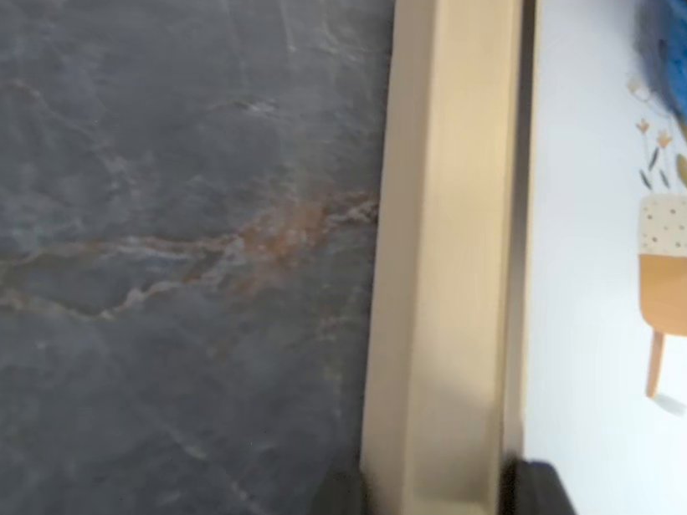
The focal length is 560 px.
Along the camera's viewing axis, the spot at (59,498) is 0.095m out.
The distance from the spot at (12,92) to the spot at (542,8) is 0.093m.
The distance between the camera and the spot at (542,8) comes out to 0.102m.
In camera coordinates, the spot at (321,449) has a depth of 0.104m.
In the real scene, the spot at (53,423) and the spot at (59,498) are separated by 0.010m, point to point.
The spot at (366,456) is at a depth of 0.099m.
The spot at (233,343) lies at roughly 0.100m from the camera.
